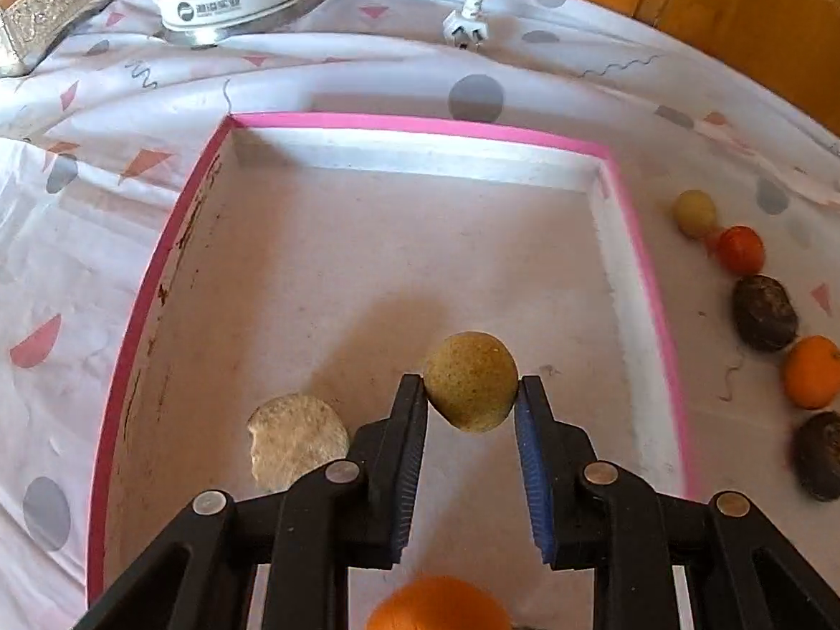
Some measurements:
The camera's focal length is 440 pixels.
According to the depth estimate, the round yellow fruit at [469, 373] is 109 millimeters from the camera.
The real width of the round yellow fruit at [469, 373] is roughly 24 millimeters.
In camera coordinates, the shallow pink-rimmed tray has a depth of 190 millimeters.
